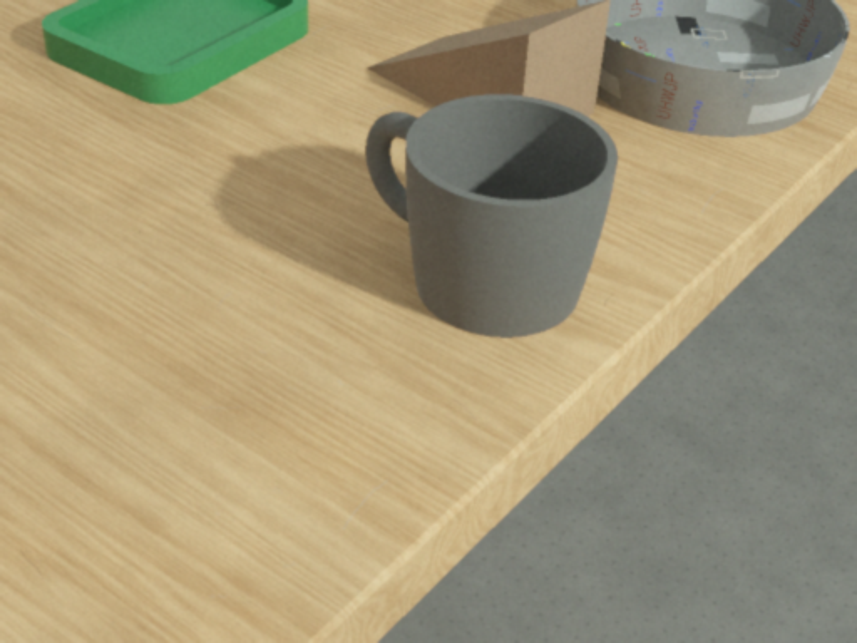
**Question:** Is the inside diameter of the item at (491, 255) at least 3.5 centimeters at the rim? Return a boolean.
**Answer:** True

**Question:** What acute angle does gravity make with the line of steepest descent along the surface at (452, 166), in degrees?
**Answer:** Approx. 5°.

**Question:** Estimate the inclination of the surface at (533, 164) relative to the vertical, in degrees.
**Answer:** Approx. 5°.

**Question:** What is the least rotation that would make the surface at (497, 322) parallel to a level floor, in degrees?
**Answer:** Approx. 81°.

